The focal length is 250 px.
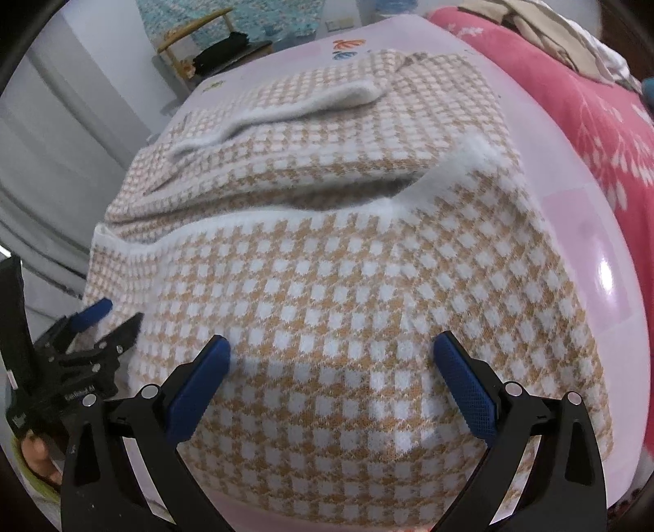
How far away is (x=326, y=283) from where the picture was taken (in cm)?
12.4

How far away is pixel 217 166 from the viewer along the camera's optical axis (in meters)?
0.172

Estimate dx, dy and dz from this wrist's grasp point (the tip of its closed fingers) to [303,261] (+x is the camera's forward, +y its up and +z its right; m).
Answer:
(0.001, 0.040, -0.018)

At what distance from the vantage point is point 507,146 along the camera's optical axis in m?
0.118

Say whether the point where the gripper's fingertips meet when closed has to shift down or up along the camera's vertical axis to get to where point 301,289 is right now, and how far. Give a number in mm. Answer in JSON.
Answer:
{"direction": "up", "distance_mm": 26}

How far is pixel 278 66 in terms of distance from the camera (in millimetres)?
350

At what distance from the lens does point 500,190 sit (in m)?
0.101

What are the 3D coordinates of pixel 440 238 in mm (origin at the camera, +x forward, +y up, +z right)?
(122, 15, 55)

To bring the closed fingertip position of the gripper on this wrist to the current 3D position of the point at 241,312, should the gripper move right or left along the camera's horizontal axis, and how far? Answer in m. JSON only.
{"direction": "left", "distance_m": 0.049}

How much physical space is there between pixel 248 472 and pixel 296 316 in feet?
0.277

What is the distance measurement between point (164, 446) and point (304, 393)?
0.220ft

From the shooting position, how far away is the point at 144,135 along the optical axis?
1071mm

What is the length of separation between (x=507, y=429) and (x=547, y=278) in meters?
0.074

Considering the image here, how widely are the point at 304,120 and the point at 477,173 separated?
0.445 ft

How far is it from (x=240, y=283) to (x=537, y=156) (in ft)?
0.734

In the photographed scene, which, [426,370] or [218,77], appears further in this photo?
[218,77]

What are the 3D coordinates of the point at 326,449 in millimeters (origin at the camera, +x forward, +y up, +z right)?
(87, -77, -4)

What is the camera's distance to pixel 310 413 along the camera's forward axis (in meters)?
0.095

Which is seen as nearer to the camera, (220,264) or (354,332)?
(354,332)

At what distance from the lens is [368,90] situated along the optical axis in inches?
5.89

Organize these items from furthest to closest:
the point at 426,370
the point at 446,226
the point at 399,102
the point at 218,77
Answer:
the point at 218,77
the point at 399,102
the point at 446,226
the point at 426,370

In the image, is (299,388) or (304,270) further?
(304,270)

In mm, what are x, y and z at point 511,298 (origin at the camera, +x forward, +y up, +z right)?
(98, -14, 84)

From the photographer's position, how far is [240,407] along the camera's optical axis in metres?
0.099

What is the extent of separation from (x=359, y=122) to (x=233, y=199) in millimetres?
108

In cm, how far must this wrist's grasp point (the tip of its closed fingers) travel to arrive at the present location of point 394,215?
7.3

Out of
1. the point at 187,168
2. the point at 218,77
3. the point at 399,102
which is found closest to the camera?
the point at 399,102
